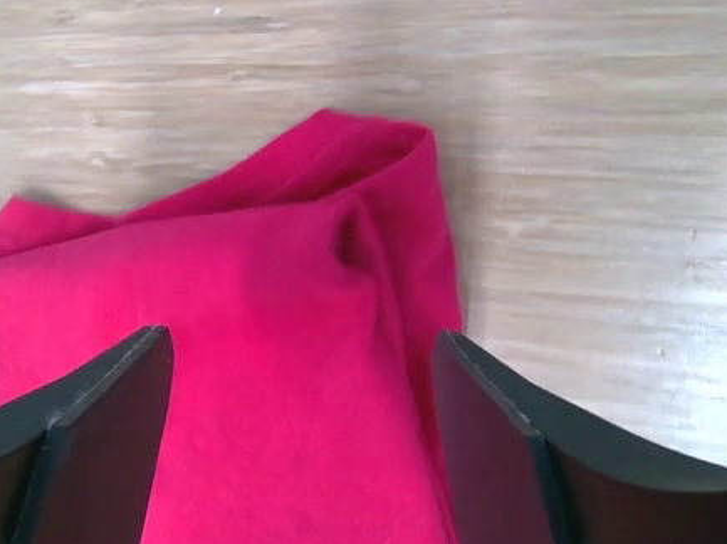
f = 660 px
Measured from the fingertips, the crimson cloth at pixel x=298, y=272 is 5.6 cm away.
